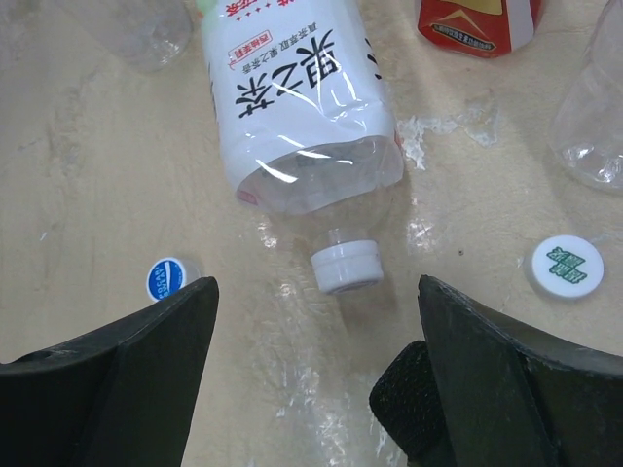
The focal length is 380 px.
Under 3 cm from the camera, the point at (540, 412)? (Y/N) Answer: N
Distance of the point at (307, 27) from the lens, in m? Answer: Approx. 0.164 m
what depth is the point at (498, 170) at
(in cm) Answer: Approx. 20.1 cm
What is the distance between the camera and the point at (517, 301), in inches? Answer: Approx. 7.3 in
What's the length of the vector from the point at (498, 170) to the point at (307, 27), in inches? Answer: Approx. 4.7 in
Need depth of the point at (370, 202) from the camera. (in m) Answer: Approx. 0.217 m
